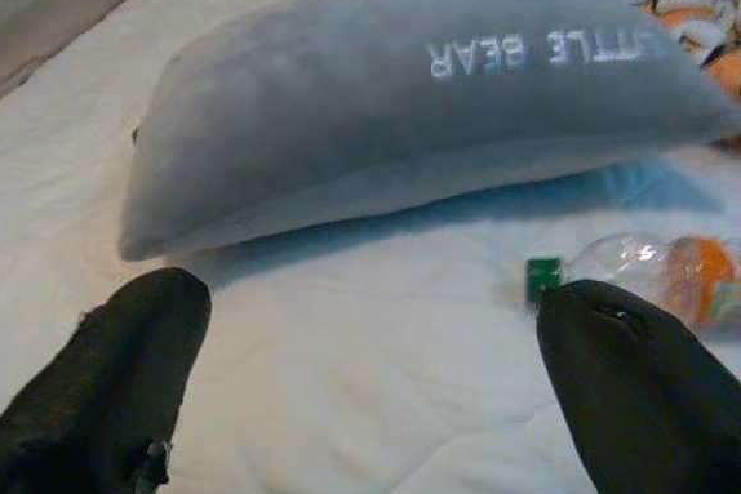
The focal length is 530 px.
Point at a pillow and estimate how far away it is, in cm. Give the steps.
Position in the image: (433, 92)
Edges: (135, 147), (670, 34)
Apparent span = sqrt((670 - 135)**2 + (147 - 34)**2) = 547 px
Physical span ~ 36.5 cm
Distance from the camera = focal length * physical span / apparent span = 530 * 36.5 / 547 = 35.4 cm
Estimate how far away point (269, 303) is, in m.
0.38
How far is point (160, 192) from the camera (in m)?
0.34
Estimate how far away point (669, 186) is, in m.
0.40
